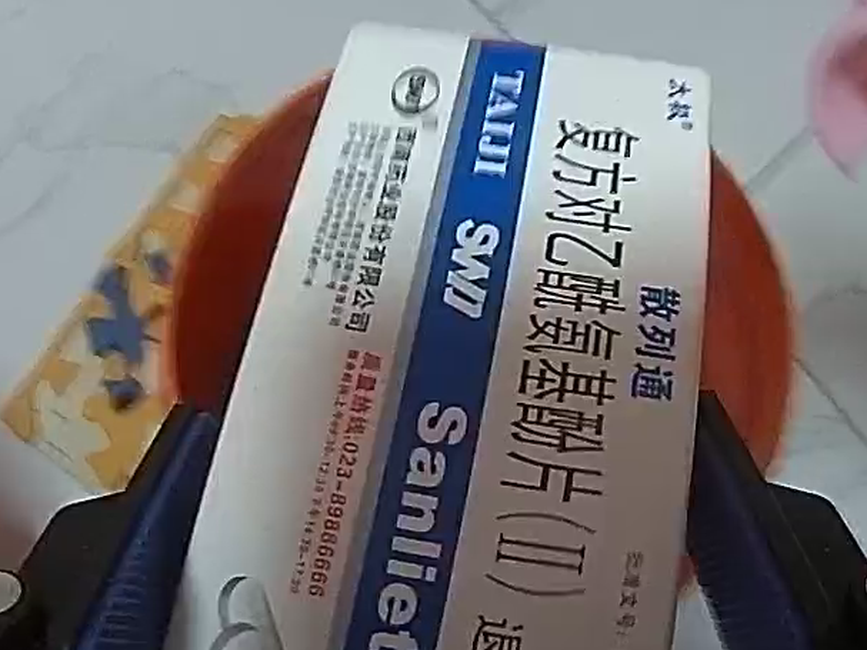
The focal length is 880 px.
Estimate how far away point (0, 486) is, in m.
0.562
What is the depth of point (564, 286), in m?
0.109
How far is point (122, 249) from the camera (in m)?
0.632
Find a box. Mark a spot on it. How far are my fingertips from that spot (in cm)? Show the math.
Where the fingertips would meet: at (437, 442), depth ~ 13.1 cm
Box: at (427, 600), depth ~ 8.9 cm
Forward = object depth - fingertip depth = 8.9 - 13.1 = -4.2 cm
Right of the fingertips ~ -0.1 cm
Down from the fingertips ~ 0.7 cm
Total distance = sqrt(forward**2 + right**2 + down**2) = sqrt((-4.2)**2 + (-0.1)**2 + 0.7**2) = 4.3 cm
